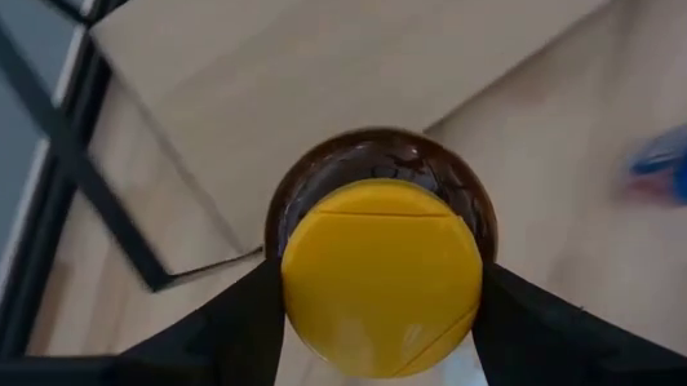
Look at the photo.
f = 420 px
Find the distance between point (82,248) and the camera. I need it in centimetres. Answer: 32.5 centimetres.
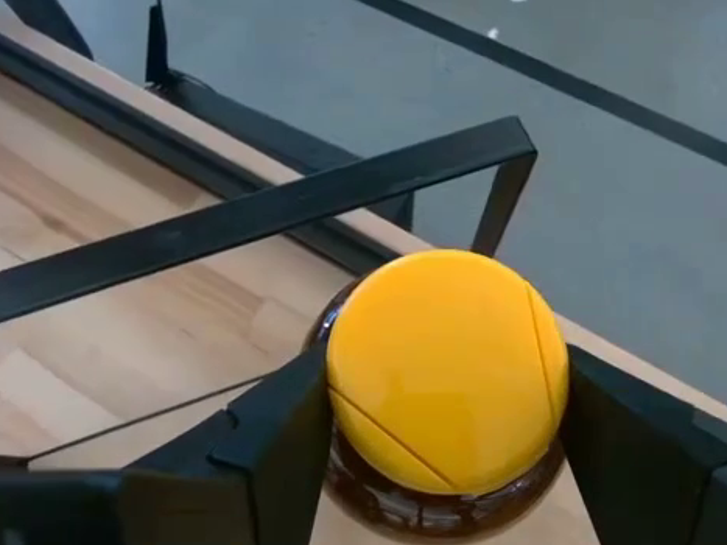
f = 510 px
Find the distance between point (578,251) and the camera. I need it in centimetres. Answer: 122.8 centimetres.
